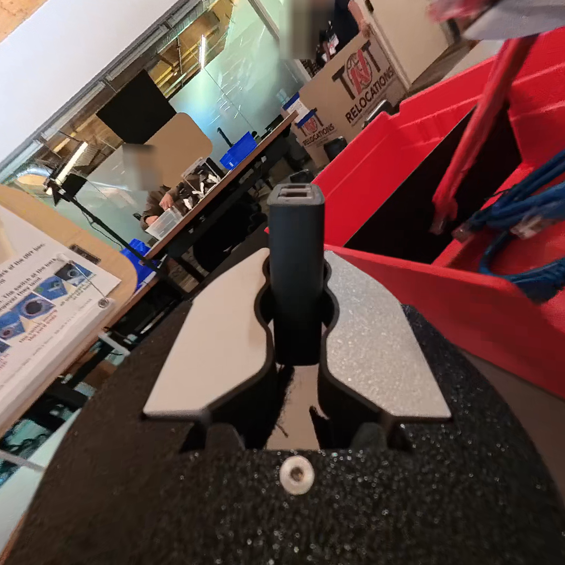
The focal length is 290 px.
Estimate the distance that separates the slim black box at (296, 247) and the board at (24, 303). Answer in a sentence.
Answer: From the slim black box at (296, 247) to the board at (24, 303) it is 40.4 centimetres.
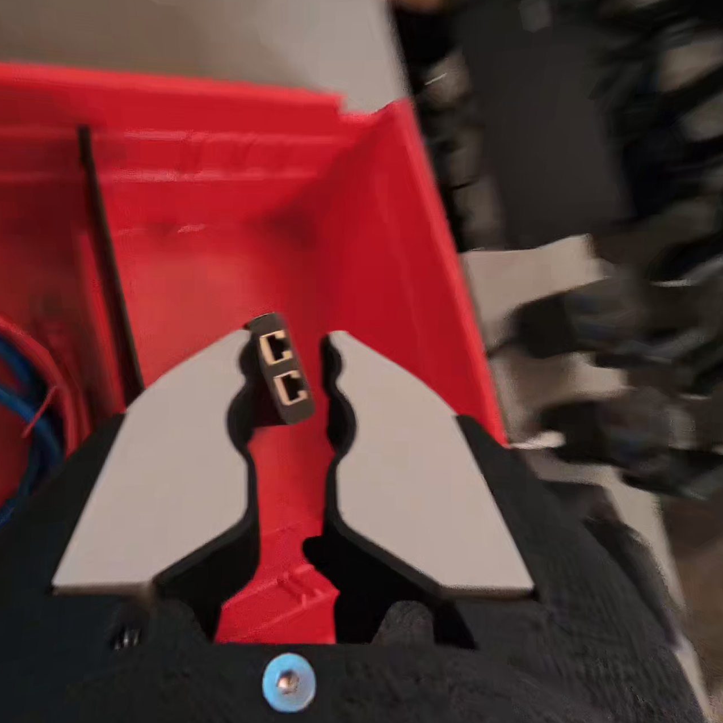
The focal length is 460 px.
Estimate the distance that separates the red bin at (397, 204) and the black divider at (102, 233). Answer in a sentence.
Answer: From the red bin at (397, 204) to the black divider at (102, 233) it is 13.9 centimetres.
